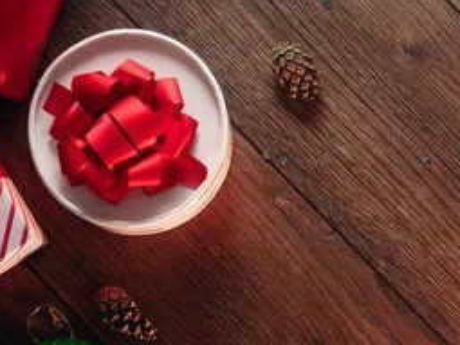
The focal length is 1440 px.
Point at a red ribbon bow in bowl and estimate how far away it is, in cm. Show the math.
Pixel: (123, 132)
Endpoints: (46, 102), (208, 170)
Size in pixels = sqrt((208 - 46)^2 + (170 - 102)^2) = 176 px
Physical size: about 10.8 cm
Distance from the camera = focal length * physical size / size in pixels = 1440 * 10.8 / 176 = 88.4 cm
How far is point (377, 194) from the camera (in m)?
0.95
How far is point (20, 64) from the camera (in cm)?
91.2
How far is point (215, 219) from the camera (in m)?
0.95
